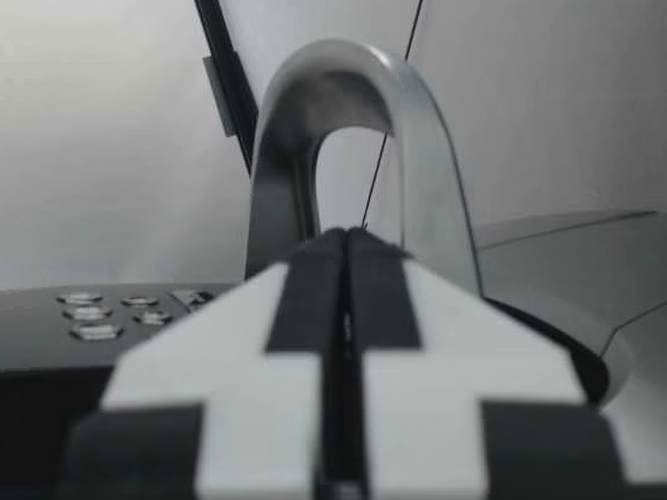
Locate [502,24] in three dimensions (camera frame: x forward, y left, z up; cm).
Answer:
(38.9, -8.8, 11.8)

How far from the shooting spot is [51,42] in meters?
0.76

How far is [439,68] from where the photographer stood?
448 millimetres

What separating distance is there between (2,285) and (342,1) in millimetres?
523

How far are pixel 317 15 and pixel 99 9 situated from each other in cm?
30.3

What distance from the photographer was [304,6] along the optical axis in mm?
567

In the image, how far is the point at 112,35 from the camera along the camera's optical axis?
757 millimetres

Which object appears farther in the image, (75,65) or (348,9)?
(75,65)

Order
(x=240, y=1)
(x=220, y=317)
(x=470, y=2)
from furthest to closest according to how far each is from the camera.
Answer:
(x=240, y=1) → (x=470, y=2) → (x=220, y=317)

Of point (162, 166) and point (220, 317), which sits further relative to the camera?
point (162, 166)

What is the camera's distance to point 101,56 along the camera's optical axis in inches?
29.99

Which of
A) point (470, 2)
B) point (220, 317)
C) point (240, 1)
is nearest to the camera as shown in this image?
point (220, 317)

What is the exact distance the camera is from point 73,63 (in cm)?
76.2

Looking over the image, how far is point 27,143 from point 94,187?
0.260ft

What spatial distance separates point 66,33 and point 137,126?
0.372ft

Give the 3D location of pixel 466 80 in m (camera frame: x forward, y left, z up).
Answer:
(0.430, -0.077, 0.098)

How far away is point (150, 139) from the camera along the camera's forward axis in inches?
31.08

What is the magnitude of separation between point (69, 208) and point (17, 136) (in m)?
0.09

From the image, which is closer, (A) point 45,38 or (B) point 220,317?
(B) point 220,317

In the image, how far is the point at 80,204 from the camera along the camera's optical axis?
0.80 meters

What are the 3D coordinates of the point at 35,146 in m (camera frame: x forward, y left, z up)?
(0.781, 0.310, 0.108)

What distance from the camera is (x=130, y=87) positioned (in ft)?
2.53

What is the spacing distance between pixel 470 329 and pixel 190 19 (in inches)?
29.09
